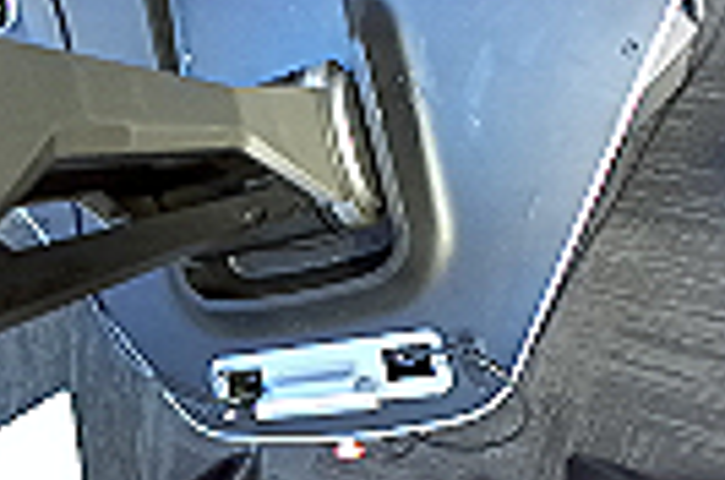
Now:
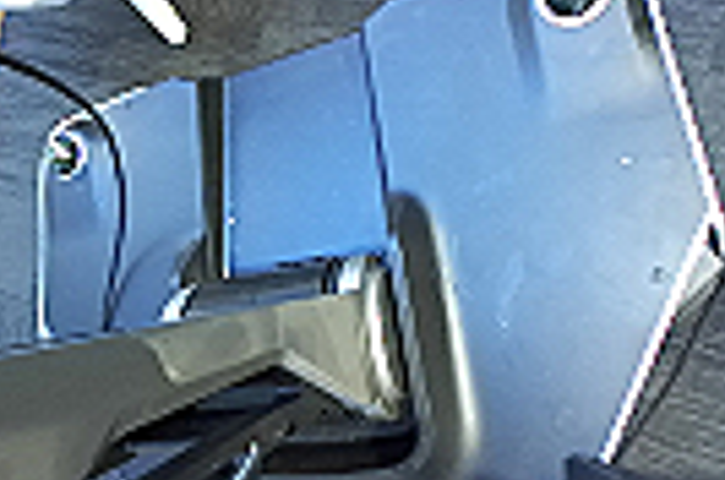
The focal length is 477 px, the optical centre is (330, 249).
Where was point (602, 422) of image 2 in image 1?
[571, 203]
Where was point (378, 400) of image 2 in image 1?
[351, 200]
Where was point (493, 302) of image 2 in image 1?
[463, 100]
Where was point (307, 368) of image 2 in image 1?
[272, 155]
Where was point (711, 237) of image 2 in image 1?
[685, 2]
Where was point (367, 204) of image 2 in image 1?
[329, 18]
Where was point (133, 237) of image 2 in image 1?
hidden
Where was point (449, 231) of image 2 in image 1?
[416, 31]
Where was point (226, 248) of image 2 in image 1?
hidden
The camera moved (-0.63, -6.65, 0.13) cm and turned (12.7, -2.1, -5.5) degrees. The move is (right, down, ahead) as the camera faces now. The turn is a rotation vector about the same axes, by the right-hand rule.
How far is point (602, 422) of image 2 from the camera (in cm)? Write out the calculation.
In image 1: (571, 203)
Lens distortion: small
With the camera's turn undone = (571, 203) rotated by (-12.7, 2.1, 5.5) degrees = (594, 334)
Parallax in y = 334 − 422 = -88 px
Pixels from centre = 334 − 249 = 85 px
Depth = (focal length × move down − pixels from centre × move ahead) ÷ parallax = (477 × (-6.65) − 85 × 0.13) ÷ (-88) = (-3172.05 − 11.05) ÷ (-88) = -3183.1 ÷ (-88) = 36.2 cm
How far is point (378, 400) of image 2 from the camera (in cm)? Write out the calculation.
In image 1: (351, 200)
Lens distortion: small
With the camera's turn undone = (351, 200) rotated by (-12.7, 2.1, 5.5) degrees = (368, 309)
Parallax in y = 309 − 400 = -91 px
Pixels from centre = 309 − 249 = 60 px
Depth = (focal length × move down − pixels from centre × move ahead) ÷ parallax = (477 × (-6.65) − 60 × 0.13) ÷ (-91) = (-3172.05 − 7.8) ÷ (-91) = -3179.85 ÷ (-91) = 34.9 cm
